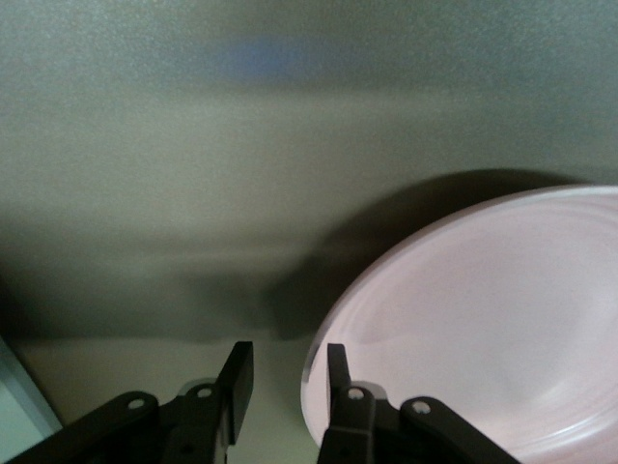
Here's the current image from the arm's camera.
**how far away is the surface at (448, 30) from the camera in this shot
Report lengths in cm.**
11.7 centimeters

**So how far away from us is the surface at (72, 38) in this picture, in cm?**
11.4 centimeters

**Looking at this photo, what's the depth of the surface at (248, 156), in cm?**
13.5 centimeters

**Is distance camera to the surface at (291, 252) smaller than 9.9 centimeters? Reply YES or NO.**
NO

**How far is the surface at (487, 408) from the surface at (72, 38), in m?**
0.250 meters

